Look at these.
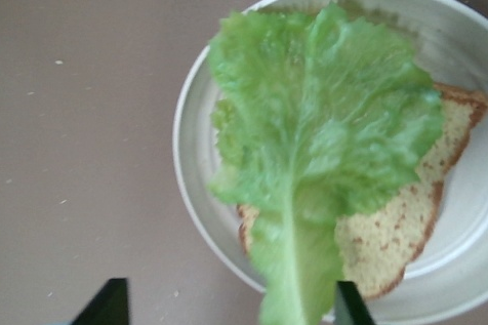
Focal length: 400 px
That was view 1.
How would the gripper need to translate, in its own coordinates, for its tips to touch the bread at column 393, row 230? 8.3 cm right; 0.9 cm up; 5.4 cm forward
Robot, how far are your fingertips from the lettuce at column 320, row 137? 7.9 cm
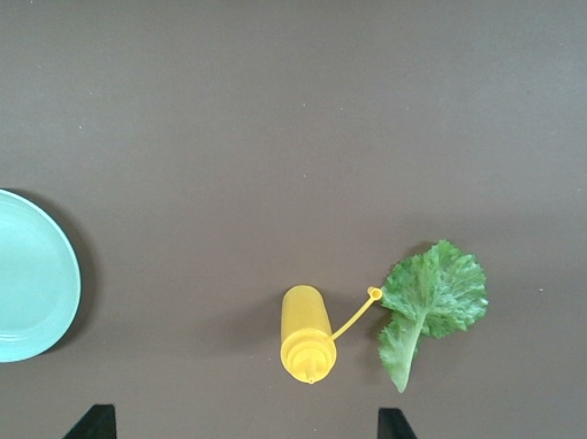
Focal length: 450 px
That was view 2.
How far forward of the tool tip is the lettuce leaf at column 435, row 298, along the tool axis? 32.5 cm
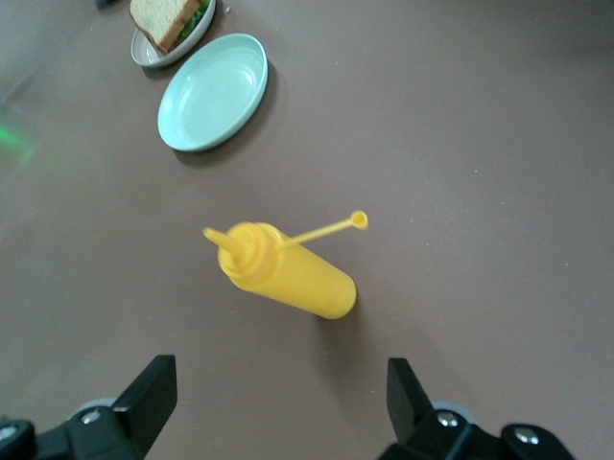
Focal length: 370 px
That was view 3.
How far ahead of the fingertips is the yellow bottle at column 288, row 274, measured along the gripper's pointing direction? 9.2 cm
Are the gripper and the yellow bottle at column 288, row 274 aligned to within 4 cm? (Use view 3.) yes
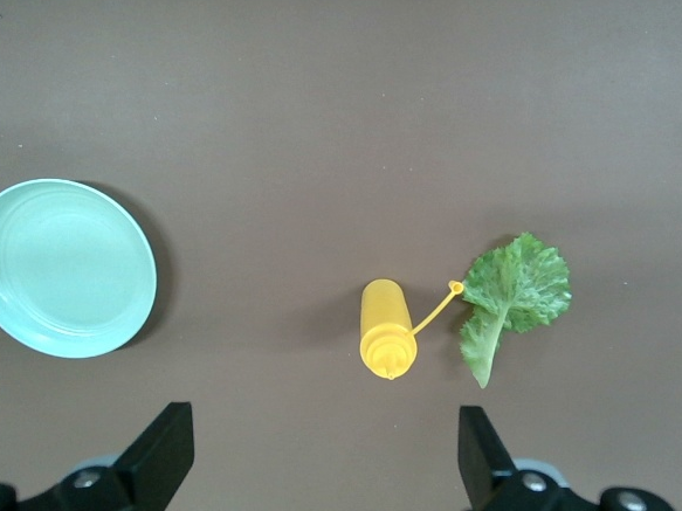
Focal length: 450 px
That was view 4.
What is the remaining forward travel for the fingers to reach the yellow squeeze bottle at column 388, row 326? 21.1 cm
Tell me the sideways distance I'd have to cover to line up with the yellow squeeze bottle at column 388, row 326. 3.7 cm right
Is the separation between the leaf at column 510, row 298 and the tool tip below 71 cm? yes
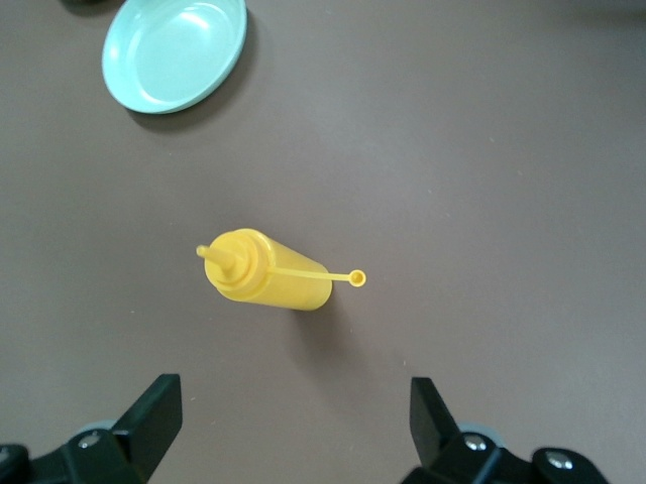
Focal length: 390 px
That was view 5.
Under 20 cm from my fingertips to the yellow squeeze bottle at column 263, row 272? yes
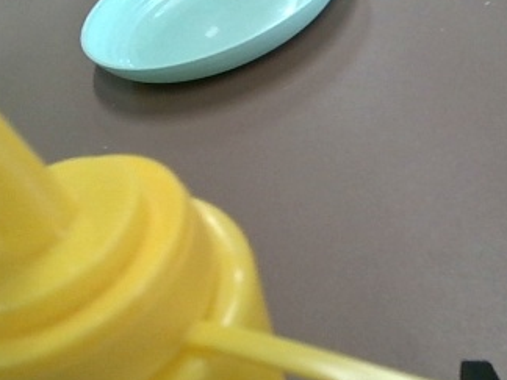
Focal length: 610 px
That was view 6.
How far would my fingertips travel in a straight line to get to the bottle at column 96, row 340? 9.8 cm
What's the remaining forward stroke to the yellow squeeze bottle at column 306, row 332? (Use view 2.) 21.1 cm
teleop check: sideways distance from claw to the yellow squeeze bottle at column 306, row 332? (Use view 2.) 3.5 cm right
